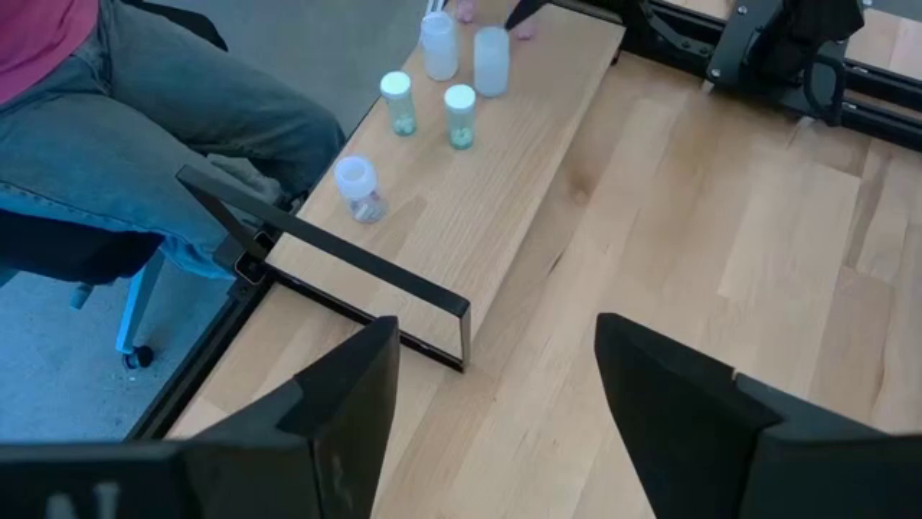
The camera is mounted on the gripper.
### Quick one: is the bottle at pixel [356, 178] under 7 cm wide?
yes

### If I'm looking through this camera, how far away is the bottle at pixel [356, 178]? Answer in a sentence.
The bottle at pixel [356, 178] lies at roughly 36.7 cm from the camera.

